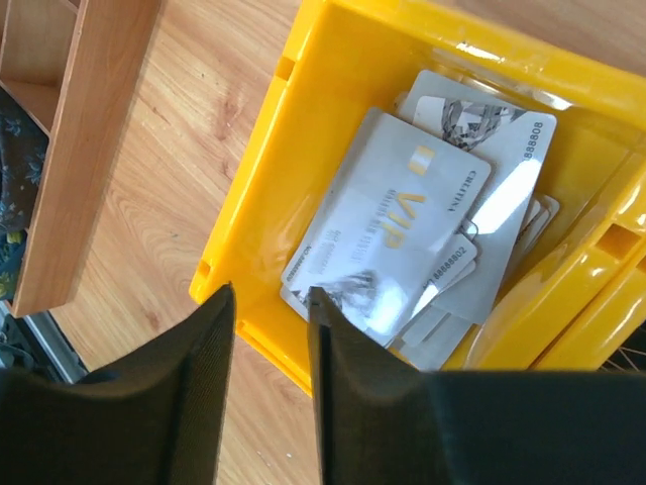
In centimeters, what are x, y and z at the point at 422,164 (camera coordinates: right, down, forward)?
(4.1, -3.3, 18.5)

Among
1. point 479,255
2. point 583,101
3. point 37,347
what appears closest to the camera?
point 583,101

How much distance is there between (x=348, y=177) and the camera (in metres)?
0.202

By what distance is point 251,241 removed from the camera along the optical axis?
188 mm

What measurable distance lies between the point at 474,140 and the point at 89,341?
0.365m

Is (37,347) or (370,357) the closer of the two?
(370,357)

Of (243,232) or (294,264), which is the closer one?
(243,232)

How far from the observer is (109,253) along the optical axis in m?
0.346

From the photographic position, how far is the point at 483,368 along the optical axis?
0.133 meters

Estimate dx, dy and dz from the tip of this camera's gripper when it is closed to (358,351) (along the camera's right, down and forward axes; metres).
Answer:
(0.025, 0.004, -0.058)

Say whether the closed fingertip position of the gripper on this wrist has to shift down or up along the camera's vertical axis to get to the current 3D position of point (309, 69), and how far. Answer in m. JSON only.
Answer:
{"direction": "up", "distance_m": 0.078}

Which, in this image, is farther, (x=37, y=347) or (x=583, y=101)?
(x=37, y=347)

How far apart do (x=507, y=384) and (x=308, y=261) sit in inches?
7.38

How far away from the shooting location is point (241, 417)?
0.969 ft

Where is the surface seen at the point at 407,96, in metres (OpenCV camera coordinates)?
(0.036, -0.064, 0.192)

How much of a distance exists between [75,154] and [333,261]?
0.704ft

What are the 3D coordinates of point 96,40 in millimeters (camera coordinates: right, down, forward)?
(-142, -127, 260)

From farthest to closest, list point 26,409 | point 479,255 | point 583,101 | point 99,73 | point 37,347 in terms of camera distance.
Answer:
point 37,347, point 99,73, point 479,255, point 583,101, point 26,409

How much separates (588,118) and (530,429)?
0.451 ft

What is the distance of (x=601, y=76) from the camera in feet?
0.355

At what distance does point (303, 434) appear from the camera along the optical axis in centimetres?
27.1

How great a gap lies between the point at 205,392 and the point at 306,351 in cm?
13.6

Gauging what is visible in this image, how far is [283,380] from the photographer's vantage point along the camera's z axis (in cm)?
27.3

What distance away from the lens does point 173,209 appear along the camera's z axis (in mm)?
300

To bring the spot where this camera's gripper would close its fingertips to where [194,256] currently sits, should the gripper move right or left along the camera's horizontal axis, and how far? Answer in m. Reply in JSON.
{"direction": "left", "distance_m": 0.072}

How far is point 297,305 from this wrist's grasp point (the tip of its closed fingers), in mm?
84

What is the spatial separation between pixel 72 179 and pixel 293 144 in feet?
0.735
